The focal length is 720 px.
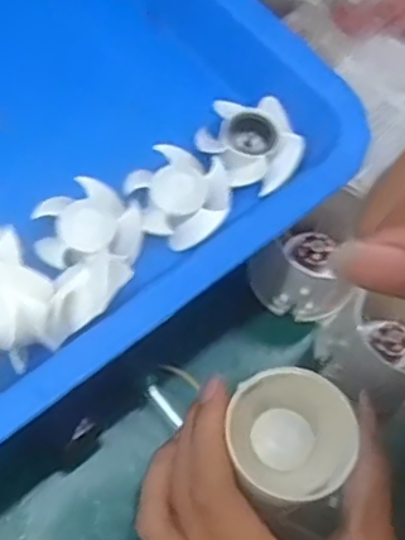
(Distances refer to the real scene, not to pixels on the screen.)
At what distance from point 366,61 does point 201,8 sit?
144mm

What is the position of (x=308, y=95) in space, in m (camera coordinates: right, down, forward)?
(0.044, -0.074, 0.325)

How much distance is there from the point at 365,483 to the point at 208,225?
4.76 inches

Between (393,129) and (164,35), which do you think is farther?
(393,129)

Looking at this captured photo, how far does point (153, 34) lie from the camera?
36.7 centimetres

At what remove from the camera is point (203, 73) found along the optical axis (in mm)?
357

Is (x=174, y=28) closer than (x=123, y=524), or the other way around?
(x=123, y=524)

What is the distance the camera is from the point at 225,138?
0.323 metres

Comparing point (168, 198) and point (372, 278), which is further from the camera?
point (168, 198)

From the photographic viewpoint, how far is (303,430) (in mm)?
287

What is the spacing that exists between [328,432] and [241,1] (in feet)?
0.635

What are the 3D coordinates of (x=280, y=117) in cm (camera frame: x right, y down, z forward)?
(3.3, -6.6, 32.9)

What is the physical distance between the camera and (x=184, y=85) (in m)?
0.365

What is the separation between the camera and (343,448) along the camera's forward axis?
282mm

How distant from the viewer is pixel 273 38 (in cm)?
33.4

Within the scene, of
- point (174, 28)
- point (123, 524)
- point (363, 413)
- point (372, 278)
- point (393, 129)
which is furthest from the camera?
point (393, 129)

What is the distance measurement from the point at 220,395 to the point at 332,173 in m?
0.104

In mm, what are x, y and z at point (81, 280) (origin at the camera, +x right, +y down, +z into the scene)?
(-46, 4, 268)

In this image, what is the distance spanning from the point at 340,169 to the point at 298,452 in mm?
116

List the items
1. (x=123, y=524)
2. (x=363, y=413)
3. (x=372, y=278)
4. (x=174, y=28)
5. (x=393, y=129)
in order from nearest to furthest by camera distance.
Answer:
(x=372, y=278), (x=363, y=413), (x=123, y=524), (x=174, y=28), (x=393, y=129)

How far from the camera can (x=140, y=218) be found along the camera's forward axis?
0.994 ft

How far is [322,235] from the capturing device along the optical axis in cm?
36.6
